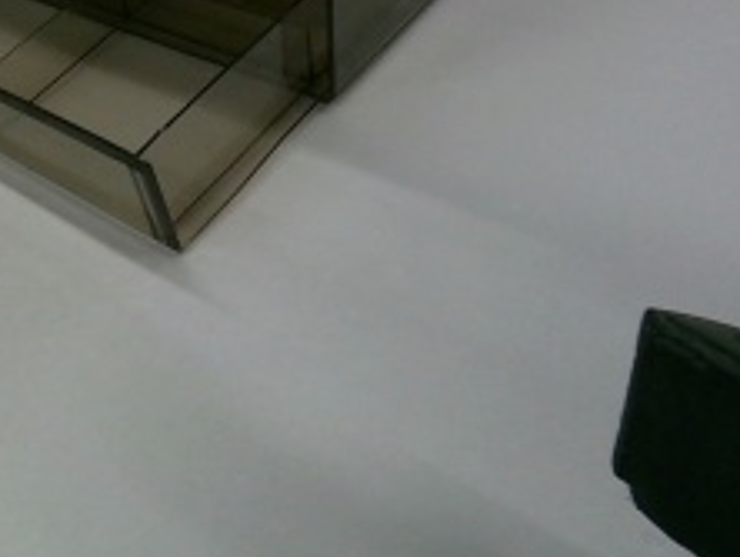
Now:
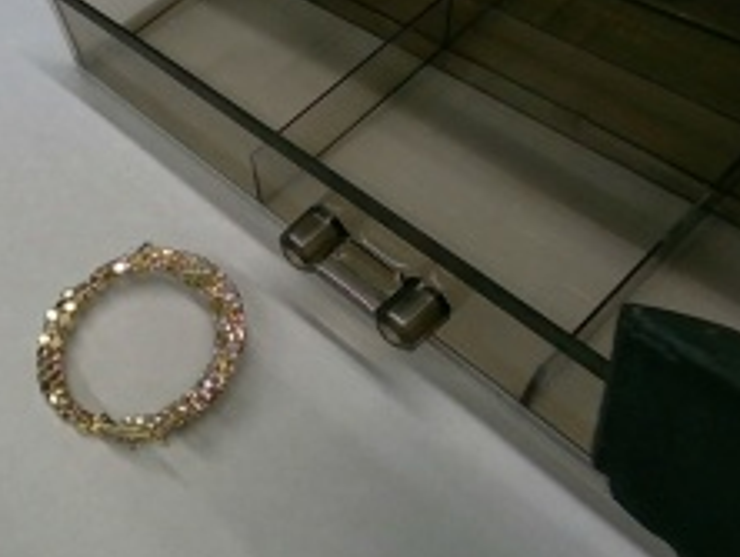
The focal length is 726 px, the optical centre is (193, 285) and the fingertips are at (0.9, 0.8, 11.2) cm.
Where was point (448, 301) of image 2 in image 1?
out of view
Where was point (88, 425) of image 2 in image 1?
out of view
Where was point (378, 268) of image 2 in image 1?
out of view
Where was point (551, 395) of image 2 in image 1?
[4, 135]
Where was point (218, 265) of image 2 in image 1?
out of view
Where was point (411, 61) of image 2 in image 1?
out of view
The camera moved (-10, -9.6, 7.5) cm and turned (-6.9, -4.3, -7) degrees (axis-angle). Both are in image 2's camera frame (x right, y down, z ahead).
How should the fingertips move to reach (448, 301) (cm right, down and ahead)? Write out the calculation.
Match in image 1: out of view, so can't triangulate
Depth ≈ 12.9 cm
Right of the camera = (x - centre x) × depth / focal length = (448 - 193) × 12.9 / 726 = 4.5 cm
Down from the camera = (y - centre y) × depth / focal length = (301 - 285) × 12.9 / 726 = 0.3 cm
Offset = (right, down, depth) - fingertips = (4.5, 0.3, 12.9) - (0.9, 0.8, 11.2) = (3.6, -0.5, 1.7) cm
Between the fingers? no
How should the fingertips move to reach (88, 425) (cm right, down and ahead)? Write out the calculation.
Match in image 1: out of view, so can't triangulate
Depth ≈ 14.7 cm
Right of the camera = (x - centre x) × depth / focal length = (88 - 193) × 14.7 / 726 = -2.1 cm
Down from the camera = (y - centre y) × depth / focal length = (425 - 285) × 14.7 / 726 = 2.8 cm
Offset = (right, down, depth) - fingertips = (-2.1, 2.8, 14.7) - (0.9, 0.8, 11.2) = (-3.0, 2.0, 3.5) cm
Between the fingers? no
